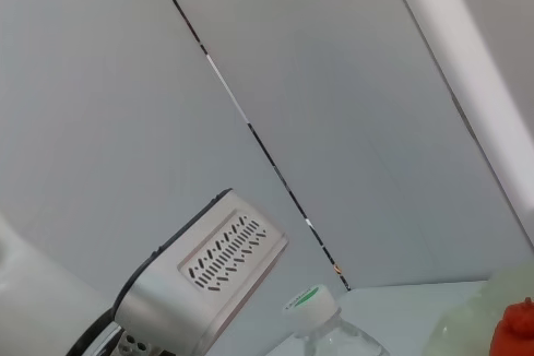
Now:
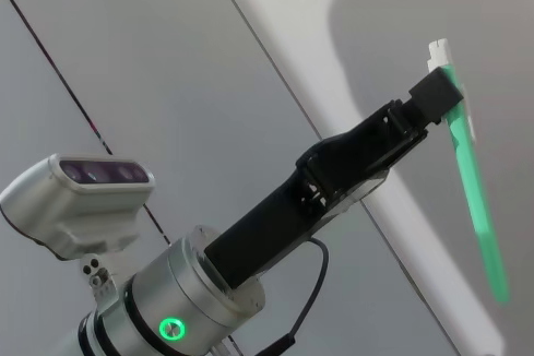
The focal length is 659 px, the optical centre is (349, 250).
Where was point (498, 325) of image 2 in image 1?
out of view
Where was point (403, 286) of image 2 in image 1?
[454, 121]
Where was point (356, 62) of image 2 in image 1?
out of view
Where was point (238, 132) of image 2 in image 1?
out of view
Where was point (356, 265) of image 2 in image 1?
[406, 96]
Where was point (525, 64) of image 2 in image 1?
out of view
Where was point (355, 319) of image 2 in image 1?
[400, 152]
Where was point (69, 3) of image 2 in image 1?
out of view
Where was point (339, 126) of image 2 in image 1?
out of view
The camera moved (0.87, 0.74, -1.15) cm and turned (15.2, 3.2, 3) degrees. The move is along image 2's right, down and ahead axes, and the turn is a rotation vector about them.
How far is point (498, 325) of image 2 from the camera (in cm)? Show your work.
Match in image 1: out of view, so can't triangulate
Estimated depth: about 63.2 cm
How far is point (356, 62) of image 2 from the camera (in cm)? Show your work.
Match in image 1: out of view, so can't triangulate
Estimated depth: about 60.6 cm
